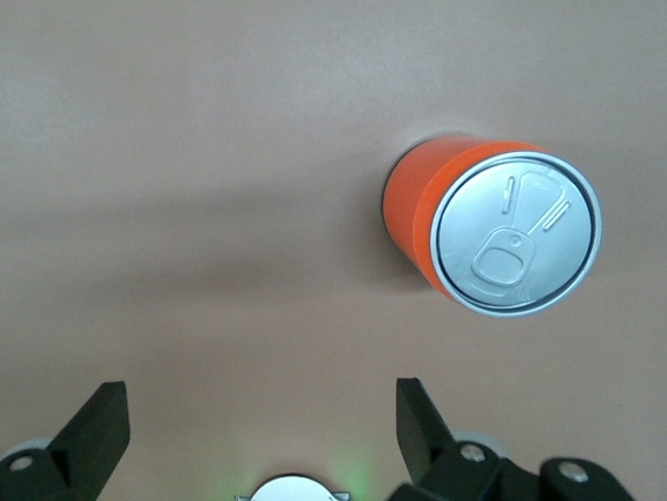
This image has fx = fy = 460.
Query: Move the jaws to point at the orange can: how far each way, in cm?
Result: Right 22.2 centimeters, then up 2.5 centimeters.
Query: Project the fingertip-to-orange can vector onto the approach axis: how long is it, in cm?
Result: Approx. 30.7 centimeters.
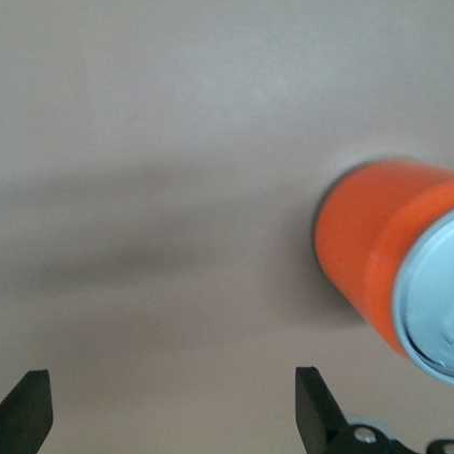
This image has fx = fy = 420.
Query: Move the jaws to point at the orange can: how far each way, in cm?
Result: Right 20.6 centimeters, then up 1.6 centimeters.
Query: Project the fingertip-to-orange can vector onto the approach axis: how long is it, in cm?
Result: Approx. 18.6 centimeters.
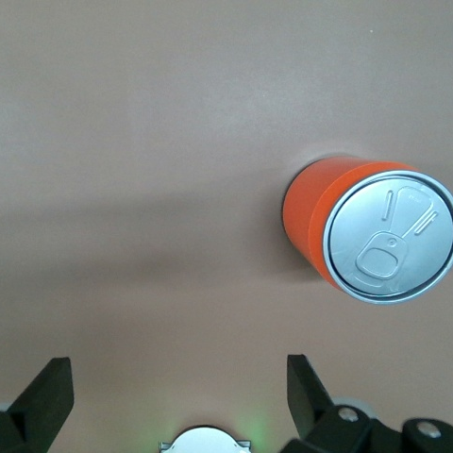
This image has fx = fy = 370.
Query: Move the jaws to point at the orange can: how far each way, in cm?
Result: Right 23.0 centimeters, then up 3.0 centimeters.
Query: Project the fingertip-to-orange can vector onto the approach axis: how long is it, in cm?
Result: Approx. 30.2 centimeters.
